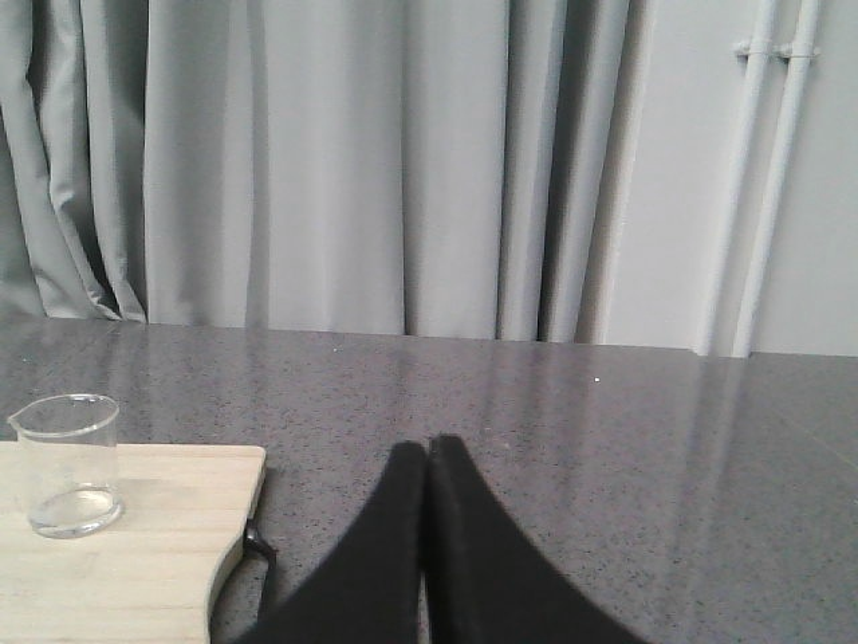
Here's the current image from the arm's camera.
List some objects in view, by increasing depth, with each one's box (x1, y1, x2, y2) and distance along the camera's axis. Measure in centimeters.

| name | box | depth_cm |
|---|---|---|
| light wooden board | [0, 443, 265, 644] | 32.0 |
| clear glass cup | [8, 393, 123, 538] | 33.3 |
| white pipe | [694, 0, 779, 356] | 71.4 |
| white pipe | [731, 0, 820, 357] | 72.0 |
| gray curtain | [0, 0, 627, 341] | 75.4 |

